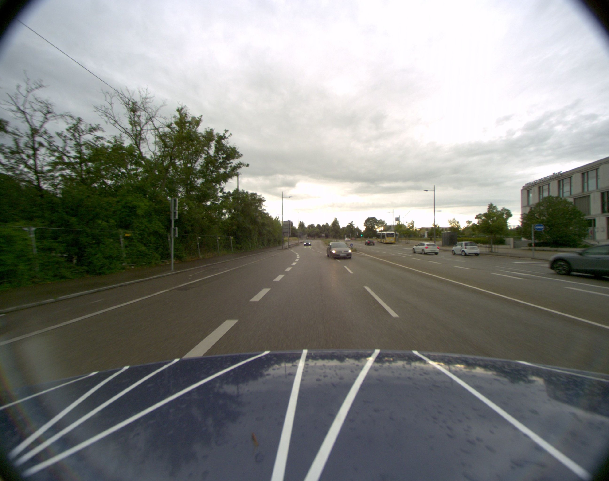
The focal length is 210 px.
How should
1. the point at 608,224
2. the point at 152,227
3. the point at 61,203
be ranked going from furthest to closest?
the point at 608,224
the point at 152,227
the point at 61,203

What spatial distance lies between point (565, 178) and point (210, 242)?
204 feet

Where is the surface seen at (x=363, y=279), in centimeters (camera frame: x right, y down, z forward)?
(245, 154, 902)

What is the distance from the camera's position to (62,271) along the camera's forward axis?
837cm

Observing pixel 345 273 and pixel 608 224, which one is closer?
pixel 345 273

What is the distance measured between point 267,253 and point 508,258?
82.9 feet

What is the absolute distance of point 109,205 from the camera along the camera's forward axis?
1038 cm

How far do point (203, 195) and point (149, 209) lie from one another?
4639 mm

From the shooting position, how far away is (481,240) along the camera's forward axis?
4041cm

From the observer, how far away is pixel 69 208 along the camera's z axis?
9.52 meters

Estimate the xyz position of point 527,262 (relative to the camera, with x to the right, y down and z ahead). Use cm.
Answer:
(1767, 156, 1706)

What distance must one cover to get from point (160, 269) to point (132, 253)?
1549mm

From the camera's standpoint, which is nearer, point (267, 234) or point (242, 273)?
point (242, 273)

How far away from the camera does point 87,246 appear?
9.83 metres

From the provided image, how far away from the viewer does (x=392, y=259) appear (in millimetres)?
17412

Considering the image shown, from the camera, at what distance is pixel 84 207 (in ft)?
30.4

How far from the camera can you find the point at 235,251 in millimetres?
24886

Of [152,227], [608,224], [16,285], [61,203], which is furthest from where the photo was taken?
[608,224]

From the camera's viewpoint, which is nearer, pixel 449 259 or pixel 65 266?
pixel 65 266

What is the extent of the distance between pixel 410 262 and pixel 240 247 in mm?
19650

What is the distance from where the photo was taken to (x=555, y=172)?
4041cm

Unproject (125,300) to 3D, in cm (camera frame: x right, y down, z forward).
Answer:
(-536, 173, 636)

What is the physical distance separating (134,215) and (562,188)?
6409cm
